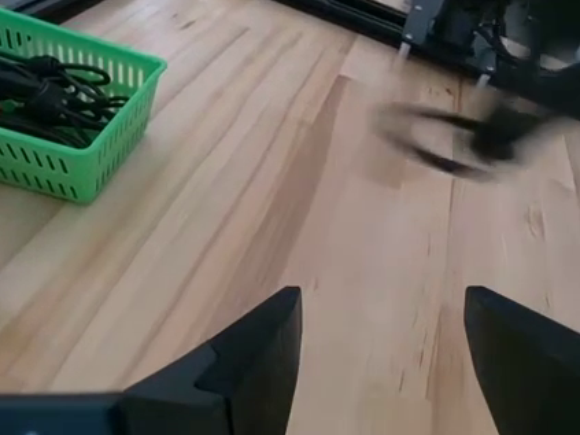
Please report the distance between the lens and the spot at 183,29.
47.6cm, roughly.
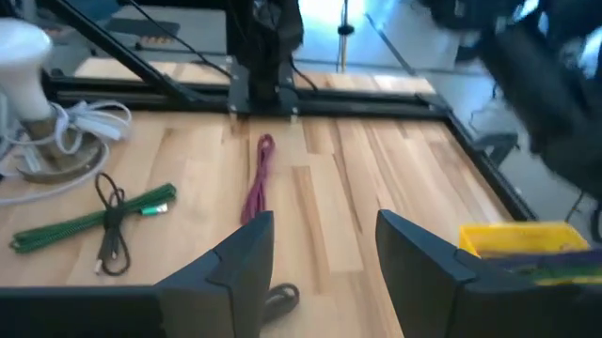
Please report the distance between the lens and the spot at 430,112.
60.5cm, roughly.
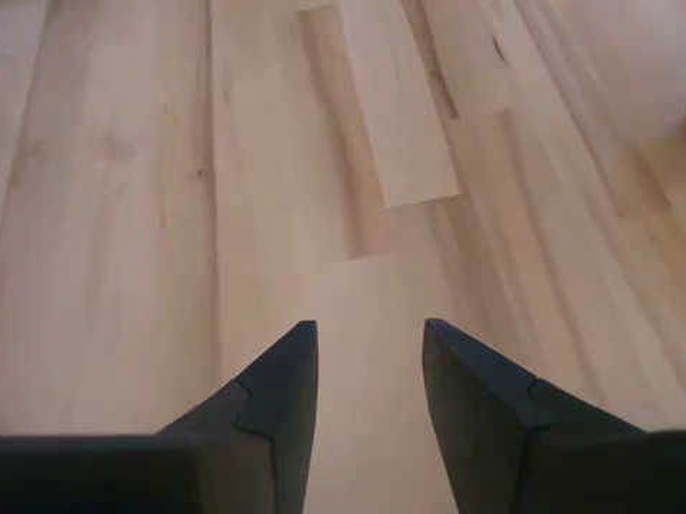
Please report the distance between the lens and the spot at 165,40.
33.4cm, roughly.
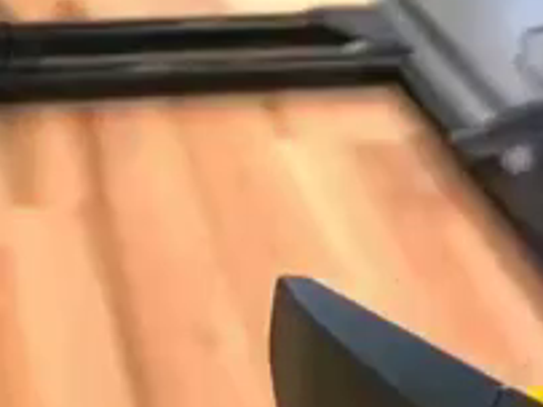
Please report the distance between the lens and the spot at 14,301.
44.0cm, roughly.
